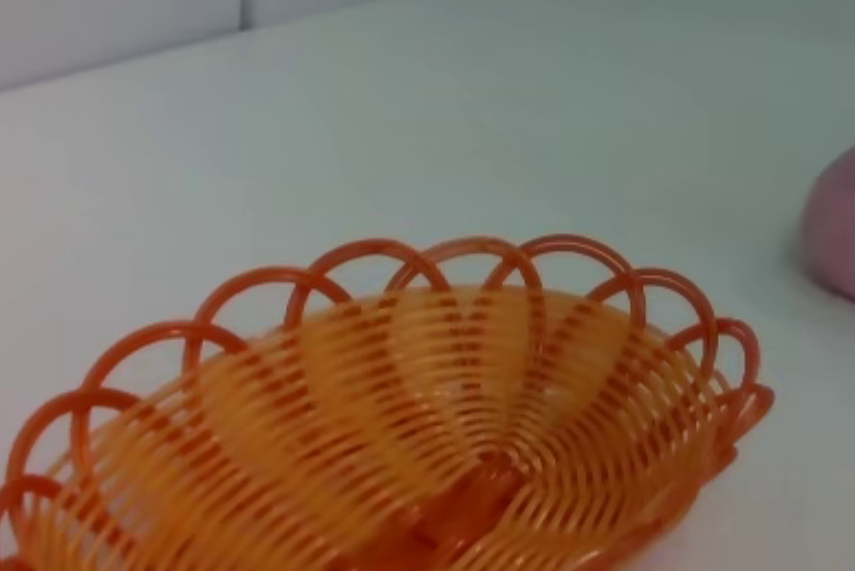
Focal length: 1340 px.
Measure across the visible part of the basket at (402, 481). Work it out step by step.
Real span ≈ 13.7 cm
Edges: (12, 453), (734, 453)
Apparent span = 734 − 12 = 722 px
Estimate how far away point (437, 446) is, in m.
0.31
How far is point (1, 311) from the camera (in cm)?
37.6
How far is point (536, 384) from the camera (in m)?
0.33
